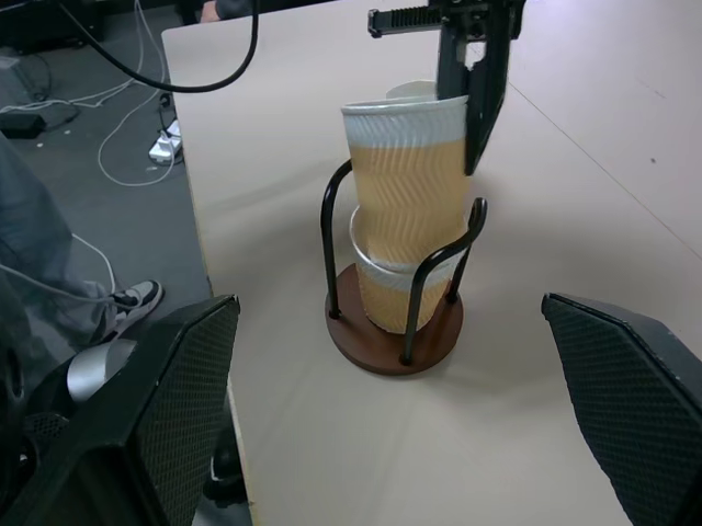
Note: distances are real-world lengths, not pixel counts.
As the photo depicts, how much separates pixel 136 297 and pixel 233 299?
116.8cm

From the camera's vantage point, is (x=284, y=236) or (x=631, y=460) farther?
(x=284, y=236)

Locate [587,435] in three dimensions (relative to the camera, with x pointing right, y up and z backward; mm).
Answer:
(48, -35, -86)

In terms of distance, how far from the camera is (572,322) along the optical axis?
9.2 centimetres

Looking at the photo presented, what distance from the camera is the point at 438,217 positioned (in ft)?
0.757

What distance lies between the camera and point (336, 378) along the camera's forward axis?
301mm

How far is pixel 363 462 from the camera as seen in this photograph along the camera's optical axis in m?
0.268

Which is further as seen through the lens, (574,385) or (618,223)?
(618,223)

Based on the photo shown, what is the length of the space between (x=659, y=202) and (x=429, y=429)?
307 mm

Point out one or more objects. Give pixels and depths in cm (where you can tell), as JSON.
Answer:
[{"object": "tan-orange paper cup", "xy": [412, 174], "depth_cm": 21.2}, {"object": "black-wire cup holder", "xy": [378, 350]}]

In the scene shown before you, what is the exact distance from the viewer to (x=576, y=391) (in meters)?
0.091

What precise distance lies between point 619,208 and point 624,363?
14.93 inches

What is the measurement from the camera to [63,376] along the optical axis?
419mm

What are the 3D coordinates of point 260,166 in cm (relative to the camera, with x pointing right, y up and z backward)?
(-8.5, 9.7, -43.3)

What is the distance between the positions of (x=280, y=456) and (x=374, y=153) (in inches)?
7.67

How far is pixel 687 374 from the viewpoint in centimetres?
6.5

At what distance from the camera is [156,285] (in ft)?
3.905

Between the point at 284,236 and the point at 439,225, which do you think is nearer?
the point at 439,225
